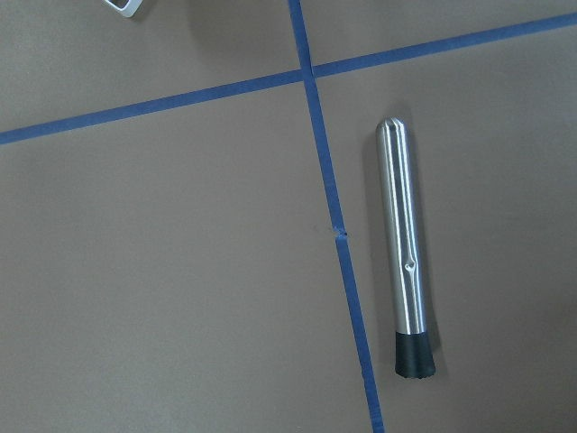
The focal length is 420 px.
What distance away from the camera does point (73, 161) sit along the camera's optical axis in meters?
0.35

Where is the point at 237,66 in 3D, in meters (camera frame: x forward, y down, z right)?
(0.347, -0.126, -0.043)

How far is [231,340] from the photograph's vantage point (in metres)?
0.36

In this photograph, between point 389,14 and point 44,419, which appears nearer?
point 389,14

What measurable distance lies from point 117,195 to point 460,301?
0.30 metres

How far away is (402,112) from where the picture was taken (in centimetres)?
34.8

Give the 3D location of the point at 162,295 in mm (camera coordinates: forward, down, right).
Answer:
(359, 65, -108)

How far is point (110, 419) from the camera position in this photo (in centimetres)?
36.7

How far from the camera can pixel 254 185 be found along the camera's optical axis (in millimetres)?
353

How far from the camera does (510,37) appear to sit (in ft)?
1.12

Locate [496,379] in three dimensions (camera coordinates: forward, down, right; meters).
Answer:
(0.360, 0.138, 0.178)

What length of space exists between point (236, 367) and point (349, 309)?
0.11 metres

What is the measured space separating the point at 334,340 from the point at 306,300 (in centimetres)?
4.2

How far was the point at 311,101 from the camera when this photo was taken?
348 mm

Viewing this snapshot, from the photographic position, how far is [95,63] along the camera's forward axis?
34.8cm

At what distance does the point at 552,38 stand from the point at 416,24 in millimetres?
112

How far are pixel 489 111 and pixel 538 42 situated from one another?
68 millimetres

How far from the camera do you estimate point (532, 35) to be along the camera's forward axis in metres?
0.34

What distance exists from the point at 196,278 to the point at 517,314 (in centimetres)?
27.5

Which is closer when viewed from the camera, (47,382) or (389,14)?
(389,14)
